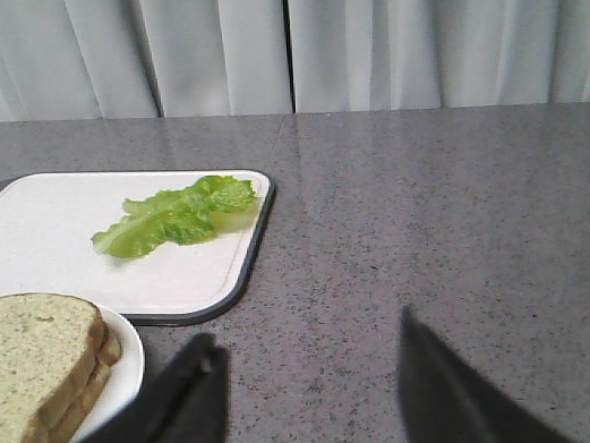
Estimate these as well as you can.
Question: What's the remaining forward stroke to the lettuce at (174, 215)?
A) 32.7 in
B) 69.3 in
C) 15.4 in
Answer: C

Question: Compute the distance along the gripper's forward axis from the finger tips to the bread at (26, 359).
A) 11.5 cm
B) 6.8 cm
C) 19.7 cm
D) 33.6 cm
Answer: C

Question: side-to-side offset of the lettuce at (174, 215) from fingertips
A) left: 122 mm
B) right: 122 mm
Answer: A

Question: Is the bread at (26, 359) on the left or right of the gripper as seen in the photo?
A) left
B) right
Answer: A

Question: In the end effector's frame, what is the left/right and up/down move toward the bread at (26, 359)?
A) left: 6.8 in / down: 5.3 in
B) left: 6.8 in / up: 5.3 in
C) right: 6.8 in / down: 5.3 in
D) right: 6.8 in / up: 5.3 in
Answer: A

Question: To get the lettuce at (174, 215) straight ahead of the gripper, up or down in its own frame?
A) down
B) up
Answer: A

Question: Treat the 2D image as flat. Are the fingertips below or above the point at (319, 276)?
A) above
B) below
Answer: B

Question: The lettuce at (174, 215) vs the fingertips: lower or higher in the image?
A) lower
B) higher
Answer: B

